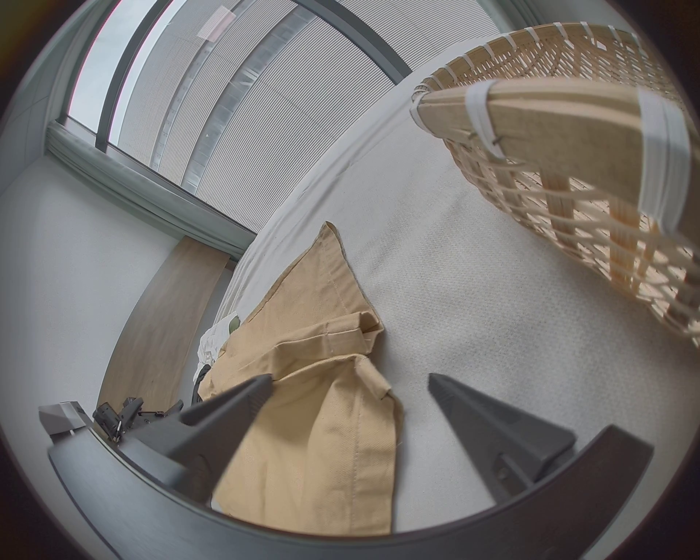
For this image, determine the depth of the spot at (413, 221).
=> Depth: 5.9 inches.
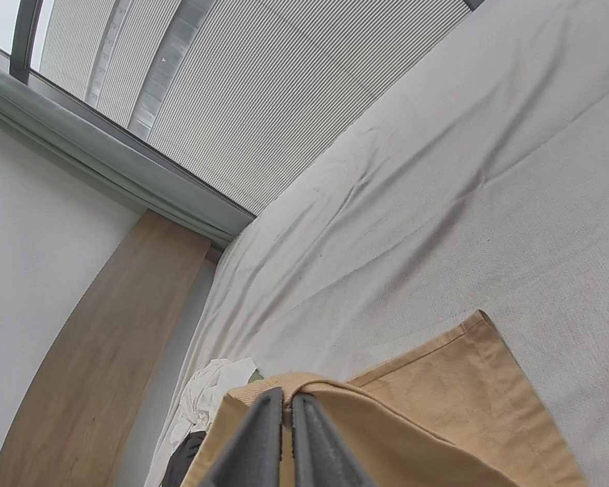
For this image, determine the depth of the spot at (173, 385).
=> Depth: 36.1 inches.
